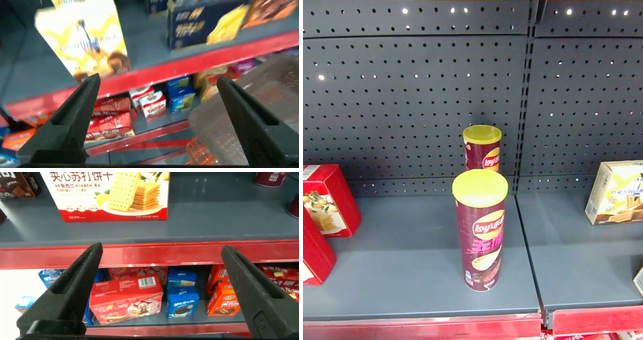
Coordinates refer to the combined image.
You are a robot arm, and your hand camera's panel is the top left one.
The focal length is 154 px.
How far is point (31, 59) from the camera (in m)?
0.387
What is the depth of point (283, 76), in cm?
43.0
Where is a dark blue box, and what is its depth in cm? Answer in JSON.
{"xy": [210, 23], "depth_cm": 31.5}
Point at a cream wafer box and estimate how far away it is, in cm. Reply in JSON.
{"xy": [84, 40], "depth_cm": 24.0}
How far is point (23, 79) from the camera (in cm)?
35.0
